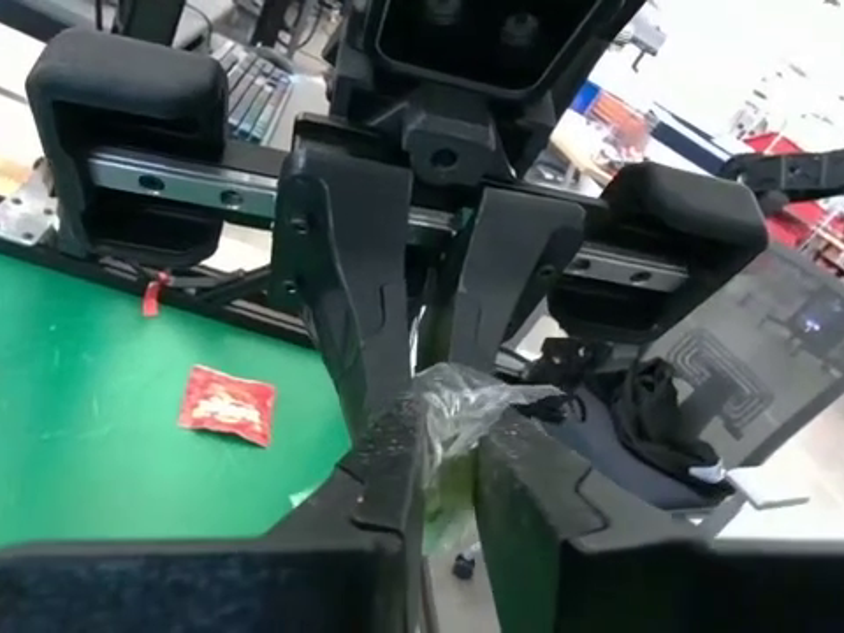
How many cm is the red packet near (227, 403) from the camera along each axis? The axes are x right, y down, z forward; give signed x, y, z. Answer: (-15.9, 7.7, 53.9)
